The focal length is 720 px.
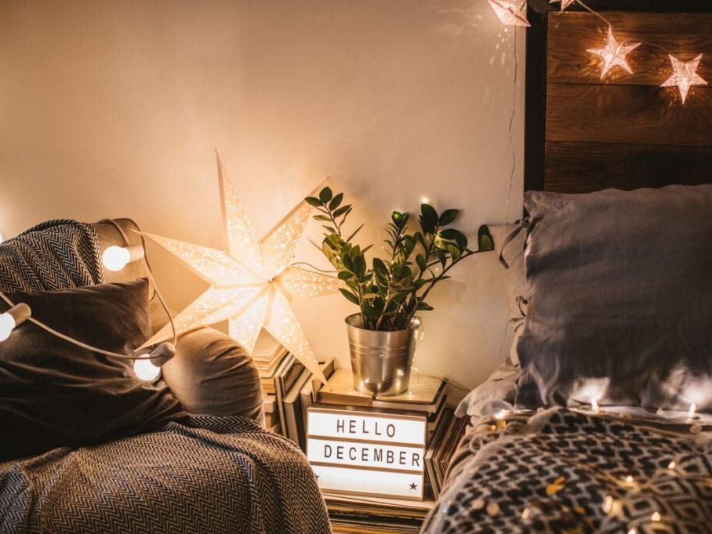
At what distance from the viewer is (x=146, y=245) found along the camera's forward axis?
8.23 feet

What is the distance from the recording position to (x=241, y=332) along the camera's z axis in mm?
2086

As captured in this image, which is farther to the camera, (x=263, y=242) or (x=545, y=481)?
(x=263, y=242)

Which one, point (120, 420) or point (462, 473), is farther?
point (120, 420)

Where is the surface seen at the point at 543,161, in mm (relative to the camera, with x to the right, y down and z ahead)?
(547, -306, 2092)

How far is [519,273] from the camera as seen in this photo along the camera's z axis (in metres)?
1.93

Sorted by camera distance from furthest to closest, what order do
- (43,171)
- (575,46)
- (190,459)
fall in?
(43,171), (575,46), (190,459)

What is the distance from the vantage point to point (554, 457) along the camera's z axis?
4.37 feet

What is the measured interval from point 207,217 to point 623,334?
141 cm

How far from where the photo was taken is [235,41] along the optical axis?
2.25 meters

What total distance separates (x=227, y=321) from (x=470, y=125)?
104 centimetres

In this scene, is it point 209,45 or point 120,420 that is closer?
point 120,420

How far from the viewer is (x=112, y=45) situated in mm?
2338

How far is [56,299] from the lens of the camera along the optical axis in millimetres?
1771

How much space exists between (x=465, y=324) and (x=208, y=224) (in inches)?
35.6

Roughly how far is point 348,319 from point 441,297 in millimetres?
326

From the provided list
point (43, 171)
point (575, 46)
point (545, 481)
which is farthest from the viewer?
point (43, 171)

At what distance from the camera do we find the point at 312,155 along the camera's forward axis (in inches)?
89.3

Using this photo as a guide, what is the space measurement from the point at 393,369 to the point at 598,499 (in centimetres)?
91

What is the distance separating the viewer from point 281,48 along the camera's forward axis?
222 centimetres

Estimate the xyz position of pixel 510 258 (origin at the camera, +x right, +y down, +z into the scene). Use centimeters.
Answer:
(42, -2, 197)

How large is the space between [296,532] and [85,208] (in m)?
1.42

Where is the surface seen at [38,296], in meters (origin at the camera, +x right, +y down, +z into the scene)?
(-0.77, 0.07, 1.76)
